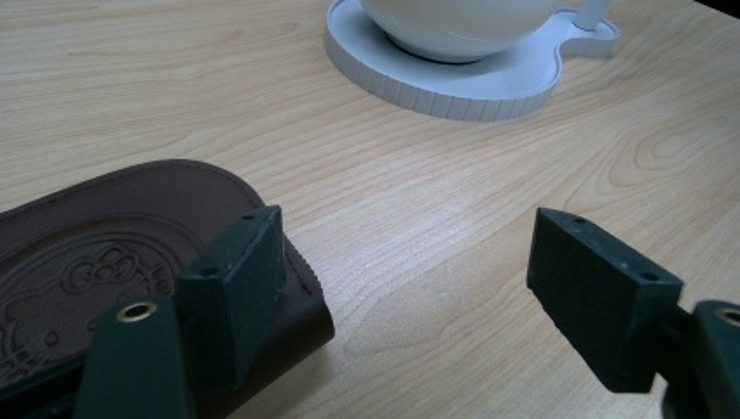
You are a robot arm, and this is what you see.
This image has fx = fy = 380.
Is point (102, 21) nearer to the point the photo was taken from than point (433, 248)?
1: No 2: Yes
Answer: 1: No
Which is the closer of the two, point (226, 32) or point (630, 184)?
1: point (226, 32) 2: point (630, 184)
Answer: 2: point (630, 184)
Where along the depth axis is point (562, 383), counting from the camera?
1: 0.061m 2: 0.131m
Answer: 2: 0.131m
How far would I have to move to get from point (510, 344) to point (226, 32) in a straight line?
1: 0.253m 2: 0.140m 3: 0.078m
Answer: 1: 0.253m
How much distance separates the camera from point (510, 344)?
1: 0.029m 2: 0.063m 3: 0.302m 4: 0.138m
Answer: 4: 0.138m
